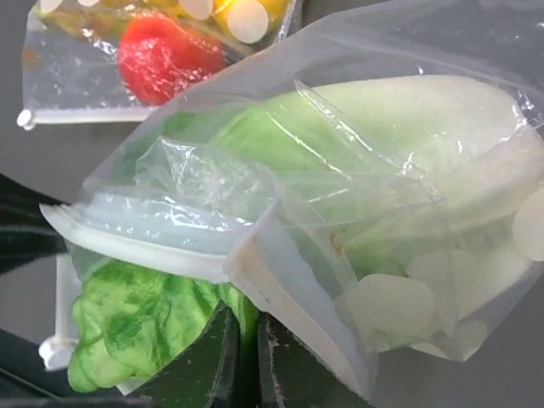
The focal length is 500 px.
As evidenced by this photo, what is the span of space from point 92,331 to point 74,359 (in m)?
0.013

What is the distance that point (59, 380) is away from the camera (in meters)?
0.401

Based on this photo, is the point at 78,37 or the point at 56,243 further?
the point at 78,37

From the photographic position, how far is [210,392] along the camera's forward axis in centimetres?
7.7

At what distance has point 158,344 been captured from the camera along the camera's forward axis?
154mm

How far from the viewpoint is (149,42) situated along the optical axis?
0.351 m

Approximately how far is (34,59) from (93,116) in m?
0.089

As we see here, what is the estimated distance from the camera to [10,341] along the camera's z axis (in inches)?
17.37

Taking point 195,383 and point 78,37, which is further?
point 78,37

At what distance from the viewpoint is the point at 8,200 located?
0.202 m

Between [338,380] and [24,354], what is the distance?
0.430 m

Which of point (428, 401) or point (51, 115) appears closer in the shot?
point (428, 401)

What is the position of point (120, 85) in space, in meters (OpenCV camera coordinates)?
(-0.116, -0.091, 0.381)

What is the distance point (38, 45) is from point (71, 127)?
0.090m

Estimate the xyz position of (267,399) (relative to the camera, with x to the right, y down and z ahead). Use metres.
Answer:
(-0.001, 0.030, 0.075)

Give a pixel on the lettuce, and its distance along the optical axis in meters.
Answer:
(127, 326), 0.160 meters

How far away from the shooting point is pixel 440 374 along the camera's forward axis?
27.2cm

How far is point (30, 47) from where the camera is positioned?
1.407ft
